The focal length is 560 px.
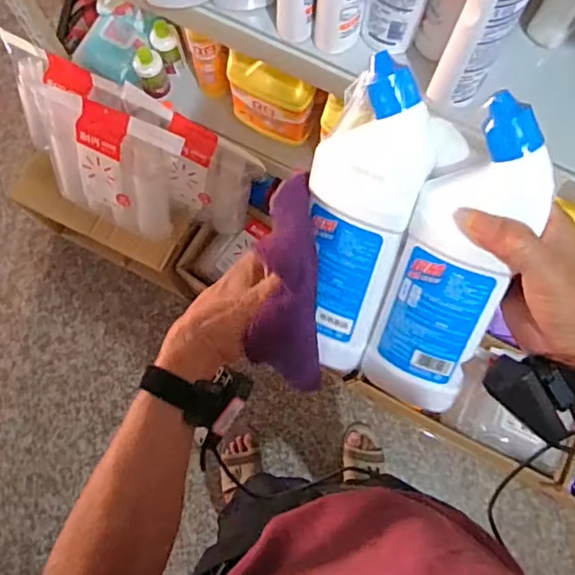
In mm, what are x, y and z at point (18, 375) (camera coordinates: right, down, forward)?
(-709, 232, 1484)

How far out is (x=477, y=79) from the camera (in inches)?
24.90

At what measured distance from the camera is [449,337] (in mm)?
423

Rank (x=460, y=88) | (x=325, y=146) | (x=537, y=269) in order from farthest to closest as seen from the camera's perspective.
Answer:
(x=460, y=88) → (x=325, y=146) → (x=537, y=269)

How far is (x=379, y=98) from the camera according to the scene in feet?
1.211

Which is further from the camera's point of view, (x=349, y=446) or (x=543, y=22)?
(x=349, y=446)

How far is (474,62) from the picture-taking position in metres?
0.601

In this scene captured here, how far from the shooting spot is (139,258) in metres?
1.276

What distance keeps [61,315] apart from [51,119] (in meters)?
0.599

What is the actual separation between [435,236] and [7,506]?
1459 millimetres

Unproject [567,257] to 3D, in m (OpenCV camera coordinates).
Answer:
(0.182, -0.020, 0.366)

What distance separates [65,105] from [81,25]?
0.909 ft

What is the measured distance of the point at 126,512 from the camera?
1.362 ft

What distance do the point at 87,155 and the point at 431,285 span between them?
2.959 ft

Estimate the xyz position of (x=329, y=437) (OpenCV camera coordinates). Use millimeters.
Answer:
(109, 390, 1464)

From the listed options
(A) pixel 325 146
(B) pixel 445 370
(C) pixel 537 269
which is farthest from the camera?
(B) pixel 445 370

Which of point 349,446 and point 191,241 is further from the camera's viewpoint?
point 349,446

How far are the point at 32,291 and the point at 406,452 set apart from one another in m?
1.095

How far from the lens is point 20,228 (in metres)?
1.593

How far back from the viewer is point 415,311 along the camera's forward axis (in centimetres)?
42.5

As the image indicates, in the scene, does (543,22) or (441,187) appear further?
(543,22)

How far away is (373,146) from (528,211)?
108mm

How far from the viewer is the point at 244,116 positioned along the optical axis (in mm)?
1040
